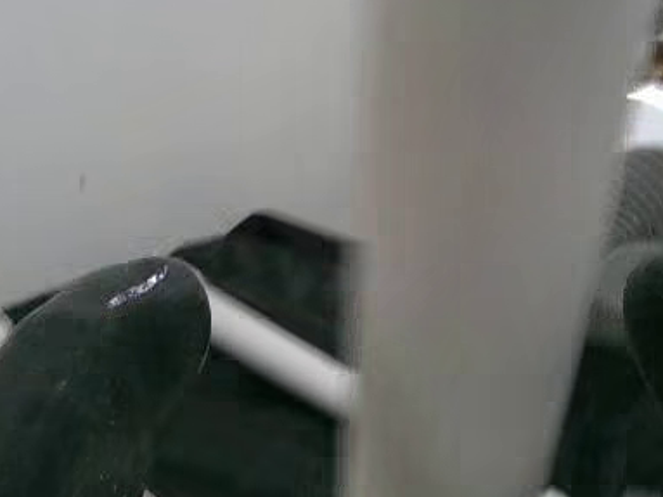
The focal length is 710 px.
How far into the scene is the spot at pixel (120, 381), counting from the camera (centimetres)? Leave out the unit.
7.2
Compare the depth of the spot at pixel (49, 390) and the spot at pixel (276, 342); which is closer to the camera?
spot at pixel (49, 390)
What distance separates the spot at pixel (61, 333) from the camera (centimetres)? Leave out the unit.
7.2
